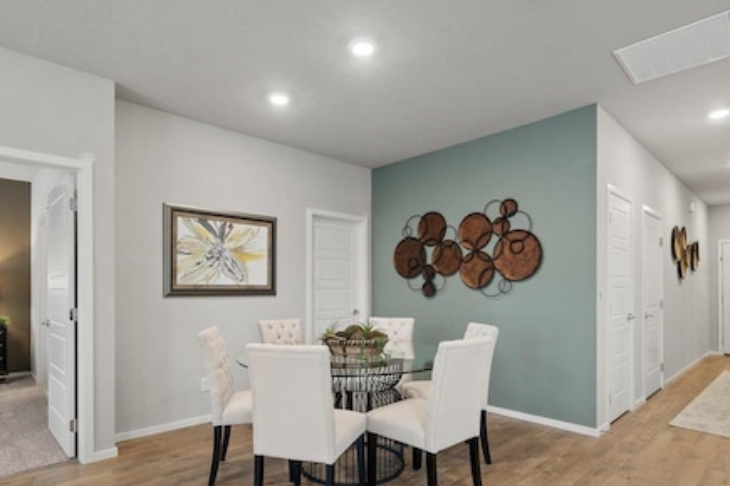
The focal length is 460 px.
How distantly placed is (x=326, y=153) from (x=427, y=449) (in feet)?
11.6

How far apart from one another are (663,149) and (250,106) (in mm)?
4205

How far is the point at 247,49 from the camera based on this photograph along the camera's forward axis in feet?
9.53

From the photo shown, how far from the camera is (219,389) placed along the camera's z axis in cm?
261

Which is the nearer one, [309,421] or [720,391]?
[309,421]

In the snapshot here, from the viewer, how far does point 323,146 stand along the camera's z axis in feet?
15.7

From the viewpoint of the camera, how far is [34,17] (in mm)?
2585

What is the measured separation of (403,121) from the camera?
4095 millimetres

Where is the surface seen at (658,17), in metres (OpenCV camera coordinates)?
(1.56, -1.19, 2.57)

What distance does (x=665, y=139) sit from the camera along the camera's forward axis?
4573 millimetres

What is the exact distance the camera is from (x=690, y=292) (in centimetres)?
644

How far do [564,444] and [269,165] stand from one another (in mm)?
3570

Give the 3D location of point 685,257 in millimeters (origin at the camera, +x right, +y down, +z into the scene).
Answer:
(4278, 215, 6100)

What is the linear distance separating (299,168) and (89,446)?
10.2 ft

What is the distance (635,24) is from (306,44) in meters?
1.84

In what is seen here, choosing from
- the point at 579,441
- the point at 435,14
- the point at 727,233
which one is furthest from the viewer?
the point at 727,233

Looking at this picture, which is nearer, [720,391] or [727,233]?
[720,391]

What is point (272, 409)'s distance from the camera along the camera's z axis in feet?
6.85

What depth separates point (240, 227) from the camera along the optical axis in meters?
4.28

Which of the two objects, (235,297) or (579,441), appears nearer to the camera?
(579,441)

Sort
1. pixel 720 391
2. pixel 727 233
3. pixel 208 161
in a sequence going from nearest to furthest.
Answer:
pixel 208 161
pixel 720 391
pixel 727 233

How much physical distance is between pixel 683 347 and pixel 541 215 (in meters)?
3.76

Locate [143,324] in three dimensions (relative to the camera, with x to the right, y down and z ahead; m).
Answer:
(-1.78, 0.66, 3.60)
